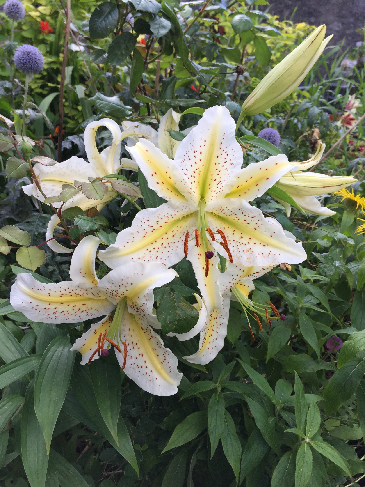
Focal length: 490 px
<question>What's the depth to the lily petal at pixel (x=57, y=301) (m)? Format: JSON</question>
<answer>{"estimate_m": 0.450}</answer>
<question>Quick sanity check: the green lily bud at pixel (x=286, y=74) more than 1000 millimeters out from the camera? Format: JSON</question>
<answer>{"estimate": false}</answer>
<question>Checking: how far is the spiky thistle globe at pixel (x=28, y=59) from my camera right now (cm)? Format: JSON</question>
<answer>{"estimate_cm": 77.0}</answer>
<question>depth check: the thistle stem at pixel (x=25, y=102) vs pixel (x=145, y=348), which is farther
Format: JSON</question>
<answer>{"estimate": "thistle stem at pixel (x=25, y=102)"}</answer>
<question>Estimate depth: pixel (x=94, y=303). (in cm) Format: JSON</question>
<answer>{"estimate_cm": 47.0}</answer>
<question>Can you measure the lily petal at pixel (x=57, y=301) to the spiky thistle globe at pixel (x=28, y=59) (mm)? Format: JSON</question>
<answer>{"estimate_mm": 486}</answer>
